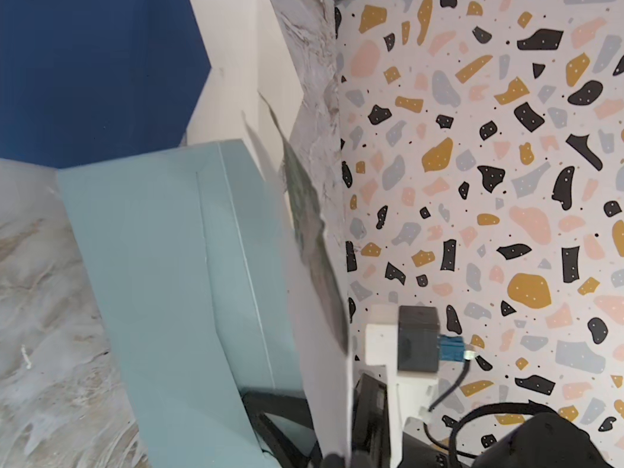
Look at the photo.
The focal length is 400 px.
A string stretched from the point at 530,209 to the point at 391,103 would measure 281 mm.
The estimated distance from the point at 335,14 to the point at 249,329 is 622 mm.
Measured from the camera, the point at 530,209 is 588 mm away.
